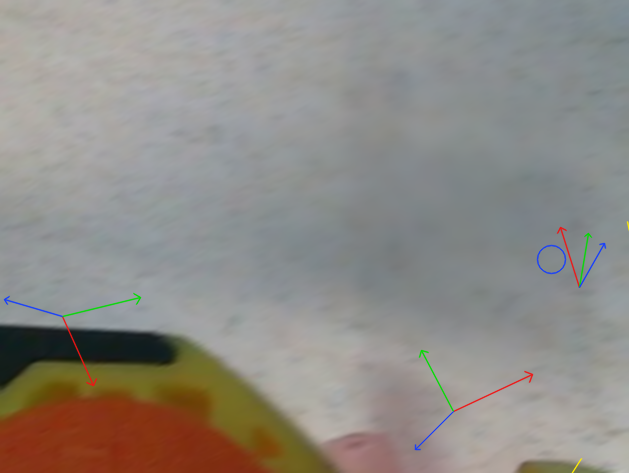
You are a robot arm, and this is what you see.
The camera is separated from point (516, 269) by 0.35 meters.
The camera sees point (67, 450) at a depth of 0.08 meters.
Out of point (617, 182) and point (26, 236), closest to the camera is point (617, 182).
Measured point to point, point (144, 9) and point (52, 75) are 0.08 meters apart.
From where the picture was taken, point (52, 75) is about 0.50 meters away.
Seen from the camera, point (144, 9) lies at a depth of 0.48 meters.
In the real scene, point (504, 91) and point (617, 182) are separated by 0.06 meters, point to point.
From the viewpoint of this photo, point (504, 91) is 0.37 meters away.
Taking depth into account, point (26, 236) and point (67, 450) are 0.42 meters apart.
